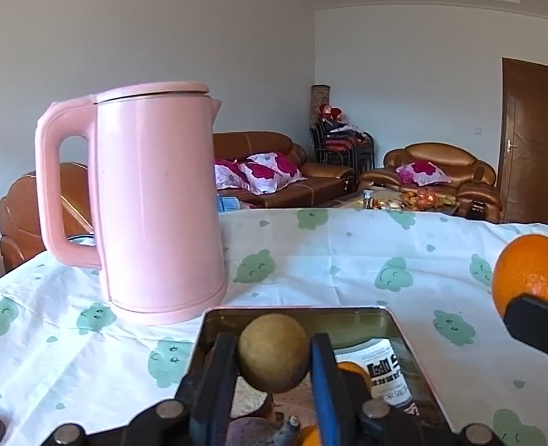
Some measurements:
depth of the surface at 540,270 9.9 centimeters.
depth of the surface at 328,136 411.6 centimeters.
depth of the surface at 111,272 31.0 centimeters.
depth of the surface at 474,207 287.0 centimeters.
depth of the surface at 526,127 321.7 centimeters.
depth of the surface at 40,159 25.5 centimeters.
